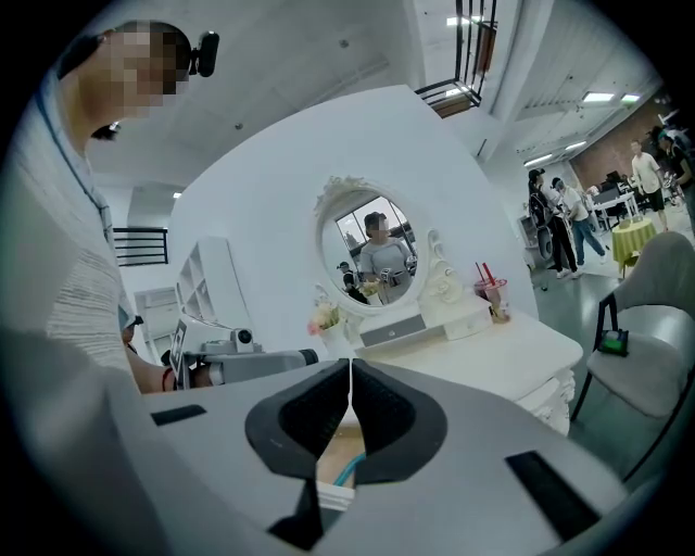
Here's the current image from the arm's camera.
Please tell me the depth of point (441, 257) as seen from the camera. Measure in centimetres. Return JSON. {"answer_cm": 61.4}
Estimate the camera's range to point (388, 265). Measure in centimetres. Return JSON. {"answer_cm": 77.7}
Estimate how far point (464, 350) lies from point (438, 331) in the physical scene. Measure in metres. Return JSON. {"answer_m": 0.150}
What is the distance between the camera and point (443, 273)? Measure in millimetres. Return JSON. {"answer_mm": 618}
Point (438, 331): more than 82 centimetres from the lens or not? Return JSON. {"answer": false}
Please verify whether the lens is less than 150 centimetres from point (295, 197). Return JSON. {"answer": true}
